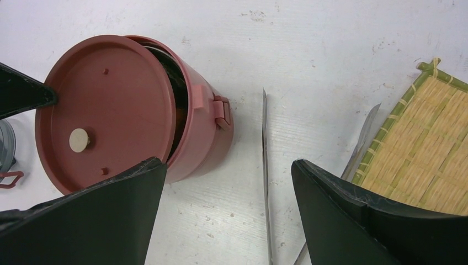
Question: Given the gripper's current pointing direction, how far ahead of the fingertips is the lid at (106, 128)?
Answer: Along where the gripper points, the separation between its tips and the lid at (106, 128) is 0.056m.

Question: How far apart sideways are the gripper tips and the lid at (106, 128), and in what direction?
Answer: The horizontal offset in the image from the tool tip to the lid at (106, 128) is 0.108m left.

